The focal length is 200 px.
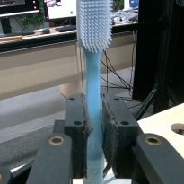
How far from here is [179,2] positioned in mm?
1208

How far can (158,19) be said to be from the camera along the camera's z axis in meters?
1.349

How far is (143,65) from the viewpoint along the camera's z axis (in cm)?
150.9

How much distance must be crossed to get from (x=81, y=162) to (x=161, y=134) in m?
0.428

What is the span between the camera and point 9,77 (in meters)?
1.404

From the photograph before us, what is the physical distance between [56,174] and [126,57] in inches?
75.22

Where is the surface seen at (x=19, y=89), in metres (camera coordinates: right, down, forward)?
(-0.568, -0.021, 1.480)

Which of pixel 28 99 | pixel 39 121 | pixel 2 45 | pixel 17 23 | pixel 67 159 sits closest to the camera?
pixel 67 159

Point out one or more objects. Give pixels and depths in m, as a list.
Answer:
- toothbrush (93,91): 0.094 m

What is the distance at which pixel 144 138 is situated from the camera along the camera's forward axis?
7.3 centimetres

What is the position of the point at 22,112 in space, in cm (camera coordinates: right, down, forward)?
(-70.3, 20.9, 192.1)

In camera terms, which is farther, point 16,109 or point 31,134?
point 16,109

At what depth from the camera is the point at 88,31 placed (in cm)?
8.6

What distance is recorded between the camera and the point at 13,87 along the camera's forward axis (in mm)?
1452

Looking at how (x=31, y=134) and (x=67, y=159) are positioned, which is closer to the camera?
(x=67, y=159)

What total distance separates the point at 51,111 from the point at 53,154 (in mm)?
1898

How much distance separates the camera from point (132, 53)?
75.52 inches

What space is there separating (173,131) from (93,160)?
1.423 feet
